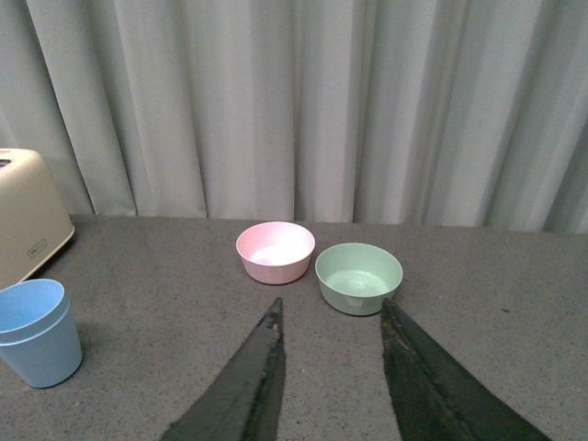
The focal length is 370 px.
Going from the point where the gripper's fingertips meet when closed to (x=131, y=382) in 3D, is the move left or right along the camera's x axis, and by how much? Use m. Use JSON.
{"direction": "left", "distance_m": 0.185}

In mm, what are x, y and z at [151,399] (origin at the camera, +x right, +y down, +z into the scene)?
(-150, 182, 379)

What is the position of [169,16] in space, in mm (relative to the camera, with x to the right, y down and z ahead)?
(-184, -306, 533)

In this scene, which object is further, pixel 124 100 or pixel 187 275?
pixel 124 100

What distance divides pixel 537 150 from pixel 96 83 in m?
0.751

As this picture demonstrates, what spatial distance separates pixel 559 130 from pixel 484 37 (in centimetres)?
19.7

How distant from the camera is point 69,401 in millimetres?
378

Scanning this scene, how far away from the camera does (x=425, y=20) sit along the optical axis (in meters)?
0.531

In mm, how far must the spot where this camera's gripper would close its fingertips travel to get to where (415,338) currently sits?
28

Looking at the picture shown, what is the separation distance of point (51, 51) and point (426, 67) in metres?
0.567

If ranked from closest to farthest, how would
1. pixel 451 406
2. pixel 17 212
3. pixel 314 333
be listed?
pixel 451 406, pixel 314 333, pixel 17 212

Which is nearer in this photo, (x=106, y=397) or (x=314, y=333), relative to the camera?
(x=106, y=397)

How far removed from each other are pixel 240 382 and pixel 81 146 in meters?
0.687

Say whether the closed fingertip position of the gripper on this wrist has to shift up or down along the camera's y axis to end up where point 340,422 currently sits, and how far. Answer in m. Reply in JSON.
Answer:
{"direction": "down", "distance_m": 0.171}

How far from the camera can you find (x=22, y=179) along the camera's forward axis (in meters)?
0.520

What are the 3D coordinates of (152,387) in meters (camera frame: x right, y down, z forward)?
(-0.152, 0.175, 0.391)

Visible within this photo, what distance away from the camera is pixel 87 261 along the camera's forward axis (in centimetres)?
59.5

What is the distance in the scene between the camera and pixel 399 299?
0.512 metres

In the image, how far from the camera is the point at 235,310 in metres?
0.491

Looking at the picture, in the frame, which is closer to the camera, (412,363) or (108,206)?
(412,363)

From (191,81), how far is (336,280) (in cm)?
40.4

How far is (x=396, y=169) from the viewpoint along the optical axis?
2.189 ft

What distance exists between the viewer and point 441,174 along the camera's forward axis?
2.280 feet

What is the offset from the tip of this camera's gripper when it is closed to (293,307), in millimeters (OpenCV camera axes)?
(-9, 89, 398)

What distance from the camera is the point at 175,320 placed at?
1.564 ft

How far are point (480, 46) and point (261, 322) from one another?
636 mm

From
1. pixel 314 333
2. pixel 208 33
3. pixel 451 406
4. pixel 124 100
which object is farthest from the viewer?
pixel 124 100
